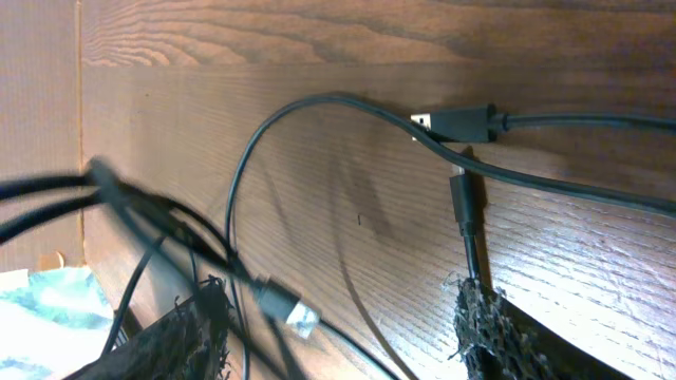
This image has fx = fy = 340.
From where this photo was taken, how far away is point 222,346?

Roughly 9.4 cm

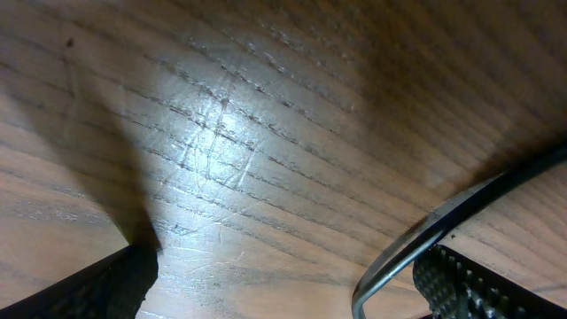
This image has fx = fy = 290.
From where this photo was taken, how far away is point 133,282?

Roughly 8.8 cm

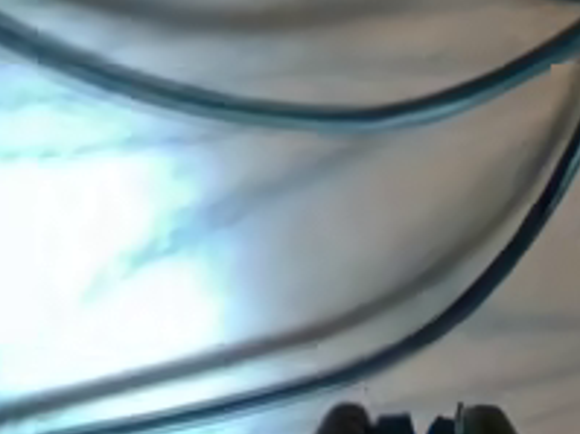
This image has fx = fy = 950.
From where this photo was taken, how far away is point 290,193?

Roughly 19.0 cm

